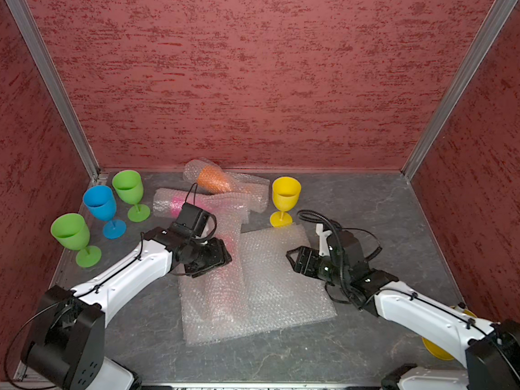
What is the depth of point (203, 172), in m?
1.11
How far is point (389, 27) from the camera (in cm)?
85.6
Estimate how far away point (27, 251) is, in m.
0.88
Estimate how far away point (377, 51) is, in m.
0.91
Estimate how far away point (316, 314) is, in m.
0.87
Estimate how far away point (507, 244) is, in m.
0.82
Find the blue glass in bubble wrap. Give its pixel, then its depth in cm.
(101, 200), 97.4 cm
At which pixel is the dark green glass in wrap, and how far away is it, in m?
(128, 184), 1.028 m
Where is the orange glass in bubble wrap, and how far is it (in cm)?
(205, 174), 111.0 cm
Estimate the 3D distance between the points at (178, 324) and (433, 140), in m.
1.01
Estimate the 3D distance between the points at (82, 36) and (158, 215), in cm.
54.3
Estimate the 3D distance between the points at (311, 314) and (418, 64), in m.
0.77
